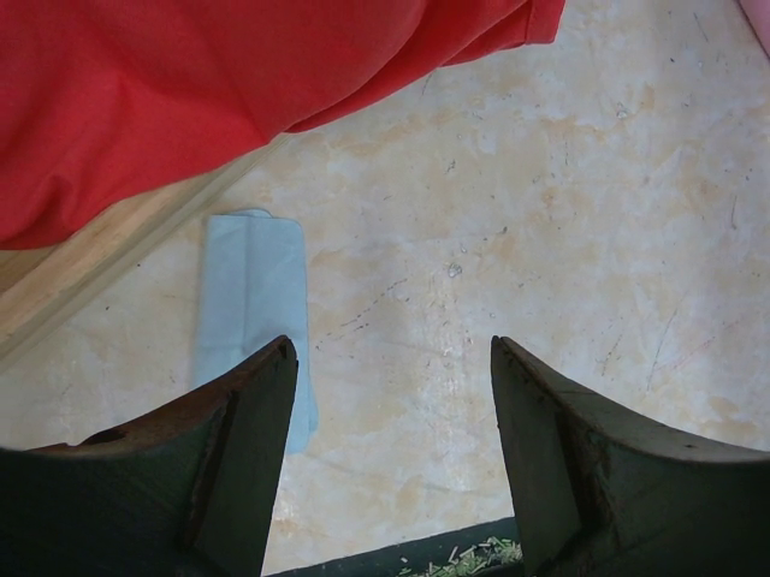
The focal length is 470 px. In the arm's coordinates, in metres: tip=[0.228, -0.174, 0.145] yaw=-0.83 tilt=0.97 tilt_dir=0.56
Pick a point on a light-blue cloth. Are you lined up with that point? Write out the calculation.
Light-blue cloth: at (255, 273)
Where the gripper would land if it went straight down: (338, 337)
Gap right in the image ≈ -0.048 m
Gap up in the image ≈ 0.035 m
Image right, in the arm's axes = (cos(yaw), sin(yaw)) = (cos(-0.83), sin(-0.83)) = (0.675, -0.738)
Image up, in the arm's axes = (-sin(yaw), cos(yaw)) = (0.738, 0.675)
Move = gap right × image right + gap up × image up = -0.048 × (0.675, -0.738) + 0.035 × (0.738, 0.675) = (-0.007, 0.059) m
Target = tip + move = (0.228, -0.174) + (-0.007, 0.059) = (0.221, -0.115) m
Distance to move = √((-0.007)² + 0.059²) = 0.059 m
Lined up (within 0.02 m)? 0.059 ≥ 0.02, so no
